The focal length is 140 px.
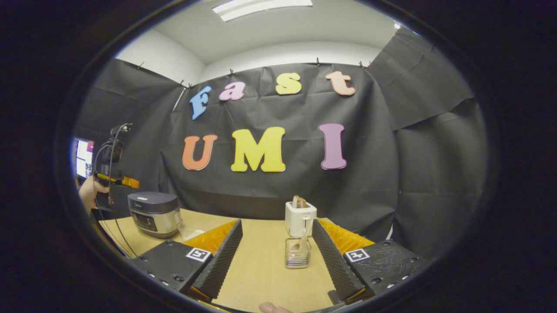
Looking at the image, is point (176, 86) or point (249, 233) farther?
point (176, 86)

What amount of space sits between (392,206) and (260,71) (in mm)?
1526

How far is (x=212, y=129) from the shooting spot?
954 millimetres

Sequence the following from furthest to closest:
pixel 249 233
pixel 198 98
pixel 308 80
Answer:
pixel 198 98 → pixel 308 80 → pixel 249 233

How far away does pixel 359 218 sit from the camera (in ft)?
2.35

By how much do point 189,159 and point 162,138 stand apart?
16.48 inches

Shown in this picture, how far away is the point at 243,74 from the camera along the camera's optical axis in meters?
1.00

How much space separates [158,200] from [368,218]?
3.550ft

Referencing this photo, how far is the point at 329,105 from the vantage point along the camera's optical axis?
2.643 feet

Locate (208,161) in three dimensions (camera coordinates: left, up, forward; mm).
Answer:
(461, 63, 914)

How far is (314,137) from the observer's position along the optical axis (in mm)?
791

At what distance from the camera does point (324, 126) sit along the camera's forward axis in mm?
773

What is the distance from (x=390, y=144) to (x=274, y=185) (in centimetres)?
80.4

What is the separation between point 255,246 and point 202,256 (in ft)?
1.72

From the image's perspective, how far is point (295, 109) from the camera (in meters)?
0.86

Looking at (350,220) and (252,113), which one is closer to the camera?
(350,220)

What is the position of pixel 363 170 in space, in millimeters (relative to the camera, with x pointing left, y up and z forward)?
(-535, -2, 750)

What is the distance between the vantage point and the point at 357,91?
0.74 m

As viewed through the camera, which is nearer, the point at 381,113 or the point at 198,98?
the point at 381,113

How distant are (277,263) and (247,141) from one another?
0.77m

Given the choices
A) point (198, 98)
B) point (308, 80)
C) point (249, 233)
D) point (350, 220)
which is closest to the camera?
point (249, 233)

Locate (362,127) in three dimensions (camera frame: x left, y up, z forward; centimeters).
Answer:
(-55.4, 30.4, 75.0)

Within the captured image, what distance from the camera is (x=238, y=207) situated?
34.21 inches
